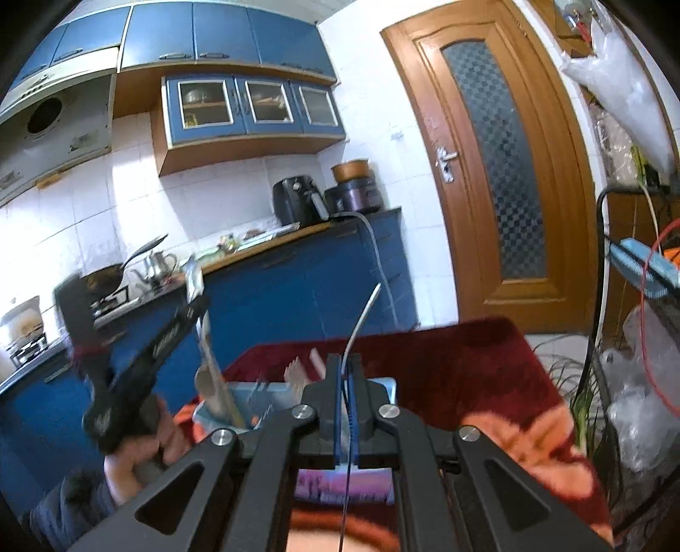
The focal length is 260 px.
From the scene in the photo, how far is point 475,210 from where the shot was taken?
111.2 cm

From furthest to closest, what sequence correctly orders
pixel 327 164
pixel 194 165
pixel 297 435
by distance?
pixel 327 164, pixel 194 165, pixel 297 435

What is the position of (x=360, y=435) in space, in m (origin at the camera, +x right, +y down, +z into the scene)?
(0.006, 0.045, 0.075)

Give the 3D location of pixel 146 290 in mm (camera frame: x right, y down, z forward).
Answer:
(-879, -22, 942)

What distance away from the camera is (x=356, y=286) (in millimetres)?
1225

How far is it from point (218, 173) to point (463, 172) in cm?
125.8

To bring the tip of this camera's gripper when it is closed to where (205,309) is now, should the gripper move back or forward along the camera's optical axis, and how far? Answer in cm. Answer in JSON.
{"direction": "forward", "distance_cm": 10.8}

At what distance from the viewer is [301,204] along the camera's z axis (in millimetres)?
1202

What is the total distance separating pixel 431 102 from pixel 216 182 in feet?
3.883

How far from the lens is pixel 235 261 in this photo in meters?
0.787

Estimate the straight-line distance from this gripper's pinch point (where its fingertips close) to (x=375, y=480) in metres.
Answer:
0.121

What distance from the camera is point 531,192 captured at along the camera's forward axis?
912 mm

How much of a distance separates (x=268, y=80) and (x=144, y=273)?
116.6 cm

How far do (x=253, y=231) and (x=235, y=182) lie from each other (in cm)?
41.8

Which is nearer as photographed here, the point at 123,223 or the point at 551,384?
the point at 551,384

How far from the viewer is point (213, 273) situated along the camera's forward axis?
735 millimetres

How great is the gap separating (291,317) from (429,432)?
2.982ft

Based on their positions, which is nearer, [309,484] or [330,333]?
[309,484]

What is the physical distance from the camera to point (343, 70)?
48.13 inches

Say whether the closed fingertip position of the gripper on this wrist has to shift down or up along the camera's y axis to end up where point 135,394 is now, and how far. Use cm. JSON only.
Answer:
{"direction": "down", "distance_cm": 2.7}

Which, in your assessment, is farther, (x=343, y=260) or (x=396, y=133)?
(x=396, y=133)

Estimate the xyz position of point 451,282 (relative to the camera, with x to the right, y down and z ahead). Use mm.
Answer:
(654, -76, 1437)

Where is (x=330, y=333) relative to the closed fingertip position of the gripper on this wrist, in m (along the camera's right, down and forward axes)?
(-0.045, 0.128, 0.977)

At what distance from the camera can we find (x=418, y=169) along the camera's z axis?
1.282 m

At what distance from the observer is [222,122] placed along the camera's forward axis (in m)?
0.876

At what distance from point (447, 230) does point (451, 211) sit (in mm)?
112

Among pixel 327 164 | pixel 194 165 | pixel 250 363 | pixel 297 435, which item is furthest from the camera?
pixel 327 164
